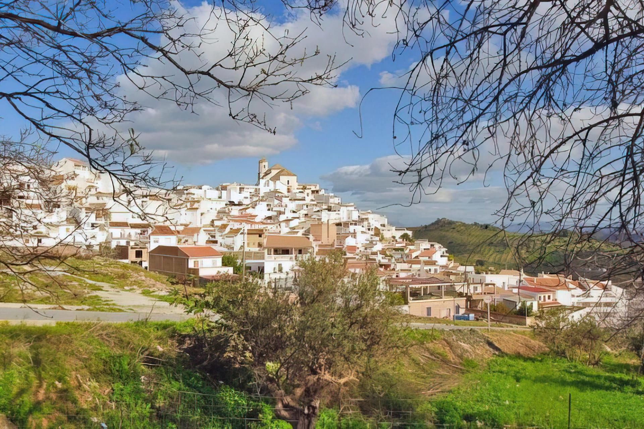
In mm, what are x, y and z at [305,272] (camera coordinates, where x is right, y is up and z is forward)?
(-345, -1187, 9164)

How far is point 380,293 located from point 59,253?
23.7 feet

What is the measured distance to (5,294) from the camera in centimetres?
313

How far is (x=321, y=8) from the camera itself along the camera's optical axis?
5.99 ft

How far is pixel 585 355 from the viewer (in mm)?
16953

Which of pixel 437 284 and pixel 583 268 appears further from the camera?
pixel 437 284

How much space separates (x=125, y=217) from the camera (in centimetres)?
4169

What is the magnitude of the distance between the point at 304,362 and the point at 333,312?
3.43ft

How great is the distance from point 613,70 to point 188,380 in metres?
8.19

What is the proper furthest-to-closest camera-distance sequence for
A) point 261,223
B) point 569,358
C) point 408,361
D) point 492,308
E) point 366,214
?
point 366,214 > point 261,223 > point 492,308 > point 569,358 > point 408,361

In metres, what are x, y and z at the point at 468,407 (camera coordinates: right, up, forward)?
(3.25, -4.27, 9.97)

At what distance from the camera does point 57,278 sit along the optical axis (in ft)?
9.21

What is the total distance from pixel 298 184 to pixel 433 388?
68.5 metres

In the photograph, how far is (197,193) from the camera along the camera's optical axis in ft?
196

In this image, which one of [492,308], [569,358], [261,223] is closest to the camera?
[569,358]

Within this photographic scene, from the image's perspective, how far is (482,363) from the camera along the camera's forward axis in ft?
47.2

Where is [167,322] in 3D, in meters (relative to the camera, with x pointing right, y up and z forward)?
(-3.64, -2.54, 10.57)

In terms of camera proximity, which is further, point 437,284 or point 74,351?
point 437,284

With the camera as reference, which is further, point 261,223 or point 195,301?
point 261,223

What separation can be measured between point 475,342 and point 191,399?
37.3ft

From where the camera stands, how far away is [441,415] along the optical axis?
9.23m

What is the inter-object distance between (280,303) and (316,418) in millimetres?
2022

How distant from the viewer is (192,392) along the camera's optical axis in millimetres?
7129
